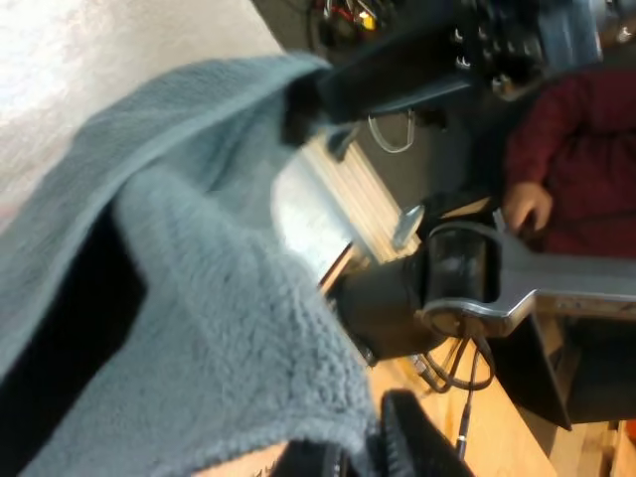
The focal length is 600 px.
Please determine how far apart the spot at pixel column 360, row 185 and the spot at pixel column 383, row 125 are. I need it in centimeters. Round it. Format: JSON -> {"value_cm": 66}
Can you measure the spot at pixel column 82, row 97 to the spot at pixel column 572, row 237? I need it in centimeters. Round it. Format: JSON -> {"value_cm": 93}
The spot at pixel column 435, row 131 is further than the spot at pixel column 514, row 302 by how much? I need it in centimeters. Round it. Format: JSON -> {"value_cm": 98}
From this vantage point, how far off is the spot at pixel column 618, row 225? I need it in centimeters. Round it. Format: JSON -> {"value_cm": 108}
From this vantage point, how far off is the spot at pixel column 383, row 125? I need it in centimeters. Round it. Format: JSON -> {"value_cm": 129}
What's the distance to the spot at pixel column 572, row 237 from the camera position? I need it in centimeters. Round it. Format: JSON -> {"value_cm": 113}
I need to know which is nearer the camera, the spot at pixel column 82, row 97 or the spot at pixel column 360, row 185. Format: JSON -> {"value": "spot at pixel column 82, row 97"}
